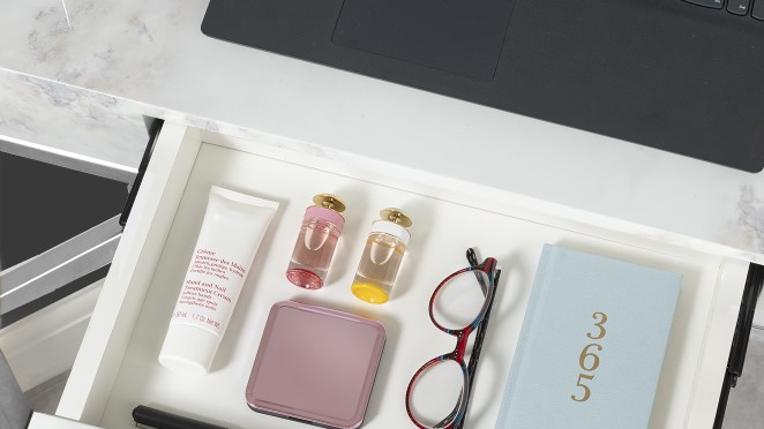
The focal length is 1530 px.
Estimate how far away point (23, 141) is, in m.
1.088
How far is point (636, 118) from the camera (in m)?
0.945
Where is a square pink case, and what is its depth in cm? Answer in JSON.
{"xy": [315, 366], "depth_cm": 97.5}
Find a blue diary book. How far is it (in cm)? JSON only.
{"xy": [582, 390], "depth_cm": 96.9}
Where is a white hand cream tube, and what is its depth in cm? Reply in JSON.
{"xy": [215, 279], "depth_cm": 97.7}
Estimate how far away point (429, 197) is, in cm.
103.0
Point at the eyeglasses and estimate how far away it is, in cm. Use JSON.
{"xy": [451, 368], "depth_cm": 98.9}
